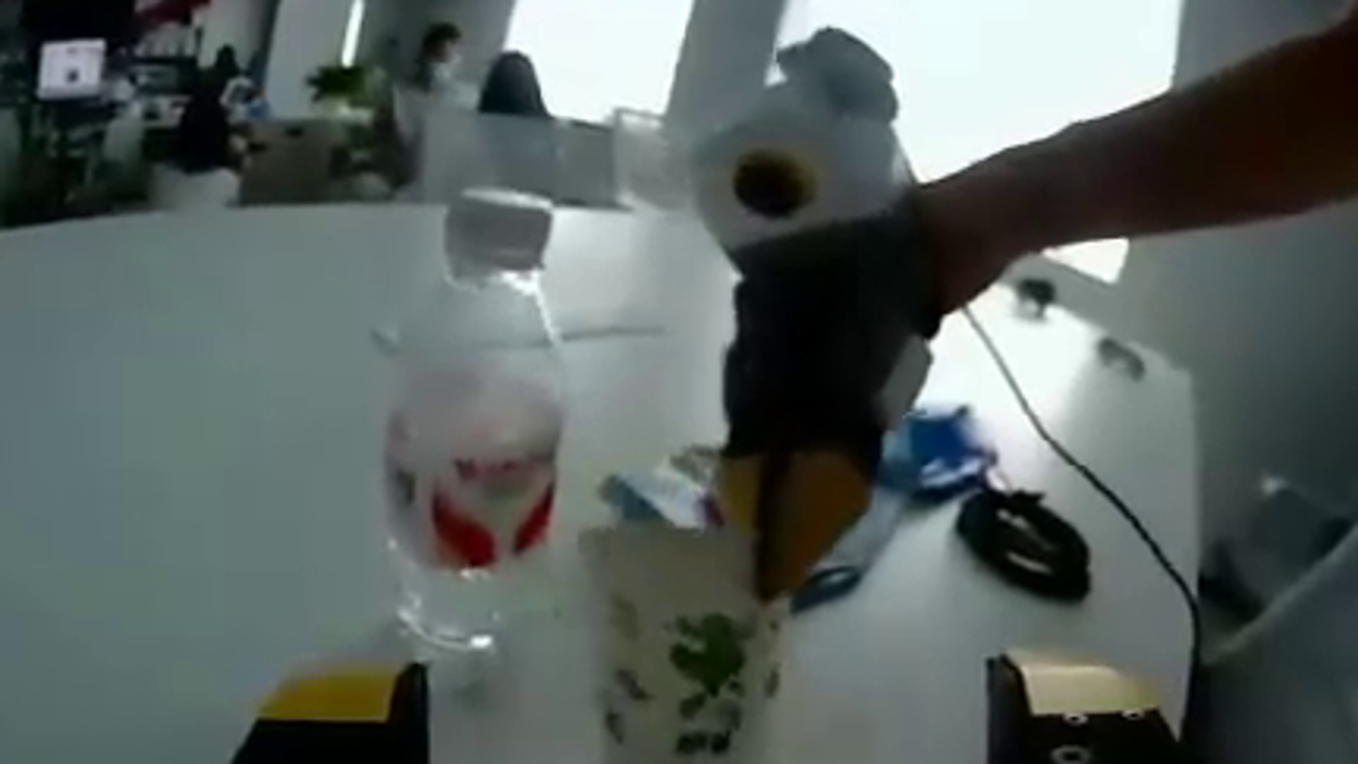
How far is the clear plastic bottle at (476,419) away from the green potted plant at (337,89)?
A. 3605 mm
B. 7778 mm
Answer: A
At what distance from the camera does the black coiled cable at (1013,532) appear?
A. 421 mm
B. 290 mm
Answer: A
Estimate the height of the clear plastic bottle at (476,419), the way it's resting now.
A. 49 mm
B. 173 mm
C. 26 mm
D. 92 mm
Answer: B
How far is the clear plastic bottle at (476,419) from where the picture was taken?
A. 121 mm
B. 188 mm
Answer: B
